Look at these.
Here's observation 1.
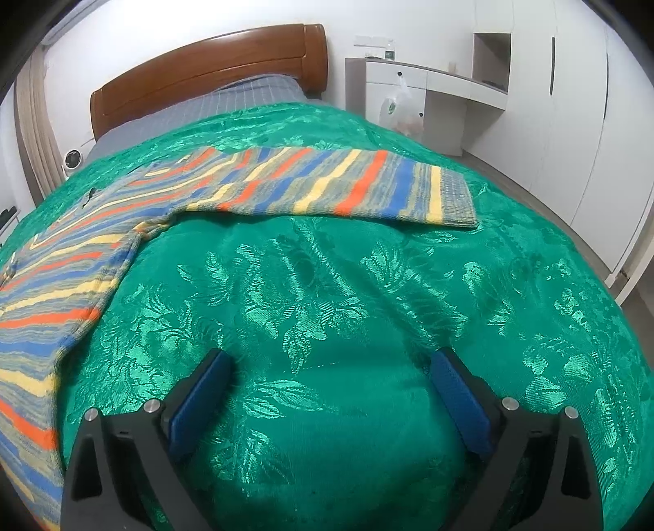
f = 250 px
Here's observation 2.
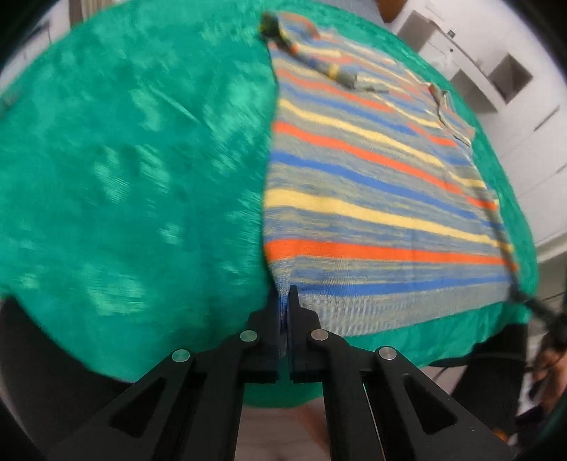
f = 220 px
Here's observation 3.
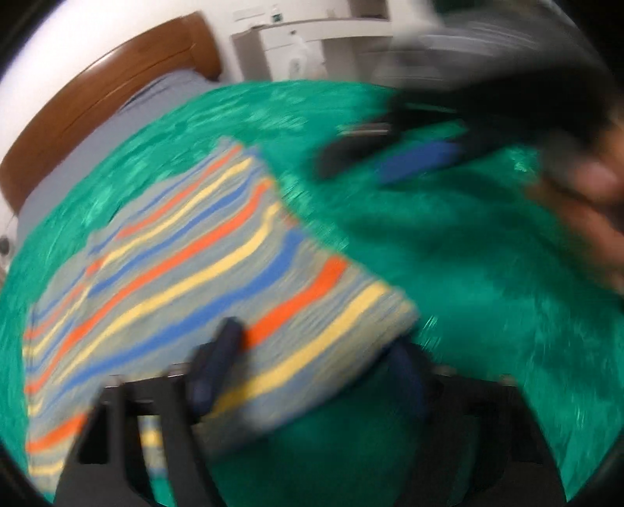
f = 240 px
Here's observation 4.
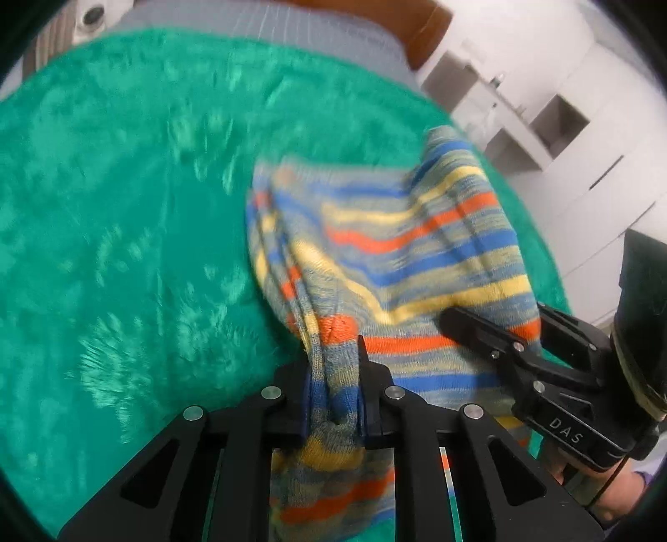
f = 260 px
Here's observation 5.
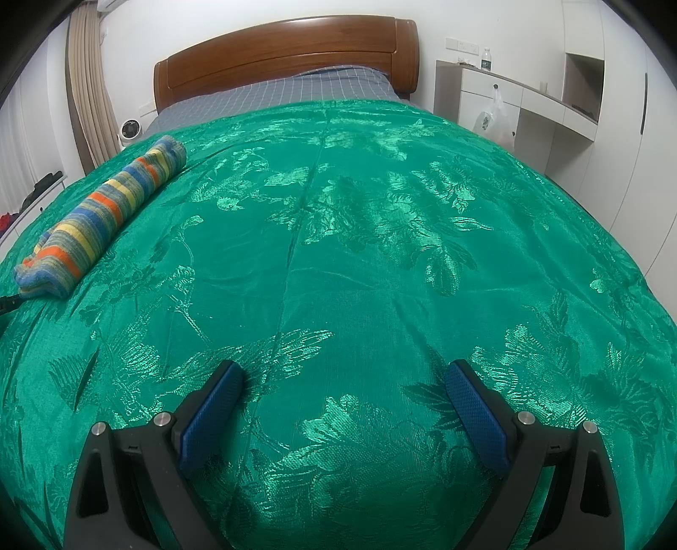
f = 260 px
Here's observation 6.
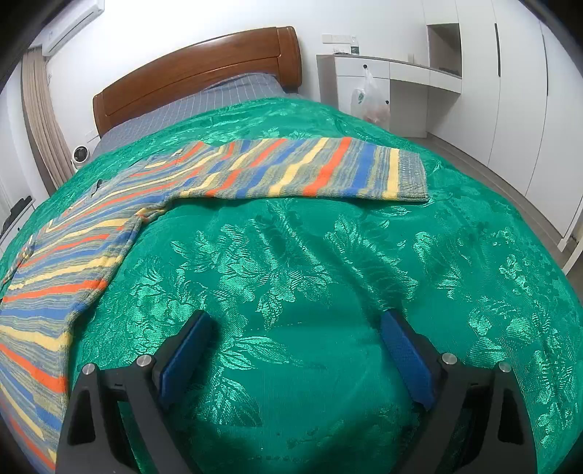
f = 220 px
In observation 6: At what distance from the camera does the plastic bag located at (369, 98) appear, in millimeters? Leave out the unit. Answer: 1166
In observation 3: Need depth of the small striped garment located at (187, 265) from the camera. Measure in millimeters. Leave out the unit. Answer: 149
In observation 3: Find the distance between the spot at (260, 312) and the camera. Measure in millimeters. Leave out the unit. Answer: 117
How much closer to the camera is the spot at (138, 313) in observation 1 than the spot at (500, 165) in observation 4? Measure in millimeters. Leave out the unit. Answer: 1840
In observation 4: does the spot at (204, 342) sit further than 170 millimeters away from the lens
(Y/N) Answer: N
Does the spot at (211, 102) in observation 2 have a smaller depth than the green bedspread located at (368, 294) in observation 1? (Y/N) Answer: N
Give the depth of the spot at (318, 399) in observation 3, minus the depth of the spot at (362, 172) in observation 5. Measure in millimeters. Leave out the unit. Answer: -152
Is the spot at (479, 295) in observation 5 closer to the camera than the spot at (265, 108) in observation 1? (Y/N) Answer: Y
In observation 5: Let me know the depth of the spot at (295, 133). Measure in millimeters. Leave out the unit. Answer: 376
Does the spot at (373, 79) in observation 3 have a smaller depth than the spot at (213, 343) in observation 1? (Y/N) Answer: N
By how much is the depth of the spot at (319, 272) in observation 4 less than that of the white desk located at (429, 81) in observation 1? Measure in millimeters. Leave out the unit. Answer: 999
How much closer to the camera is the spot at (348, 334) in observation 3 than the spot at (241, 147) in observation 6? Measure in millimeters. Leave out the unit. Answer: 167
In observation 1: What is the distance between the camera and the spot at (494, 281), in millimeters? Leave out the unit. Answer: 106
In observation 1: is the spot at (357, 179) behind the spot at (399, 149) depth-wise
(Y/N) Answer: N
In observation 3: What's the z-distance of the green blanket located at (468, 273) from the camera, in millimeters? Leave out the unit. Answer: 113
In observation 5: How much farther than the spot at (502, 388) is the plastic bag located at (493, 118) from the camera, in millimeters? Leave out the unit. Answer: 917
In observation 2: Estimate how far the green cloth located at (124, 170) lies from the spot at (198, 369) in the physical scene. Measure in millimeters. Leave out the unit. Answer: 125
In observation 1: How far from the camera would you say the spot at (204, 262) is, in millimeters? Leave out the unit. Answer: 138
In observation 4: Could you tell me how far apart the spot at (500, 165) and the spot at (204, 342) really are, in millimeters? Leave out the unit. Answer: 2760
